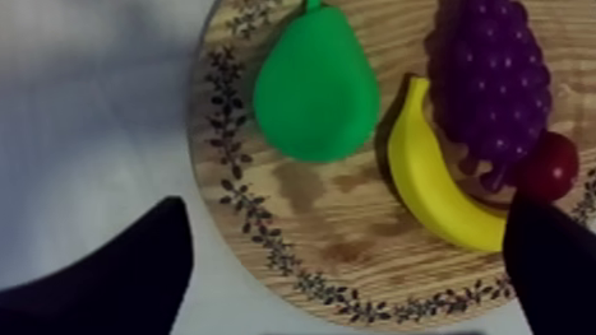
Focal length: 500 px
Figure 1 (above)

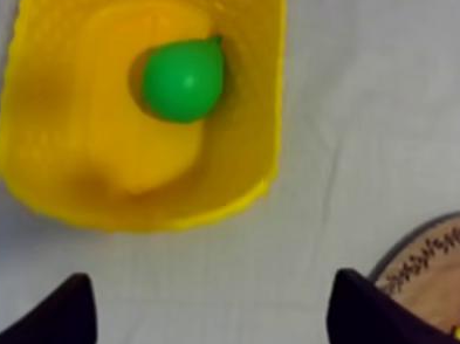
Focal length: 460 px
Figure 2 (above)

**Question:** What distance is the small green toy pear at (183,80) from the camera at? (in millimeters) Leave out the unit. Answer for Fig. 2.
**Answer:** 344

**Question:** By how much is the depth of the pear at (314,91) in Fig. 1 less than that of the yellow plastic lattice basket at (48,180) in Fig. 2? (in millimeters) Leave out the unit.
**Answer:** 50

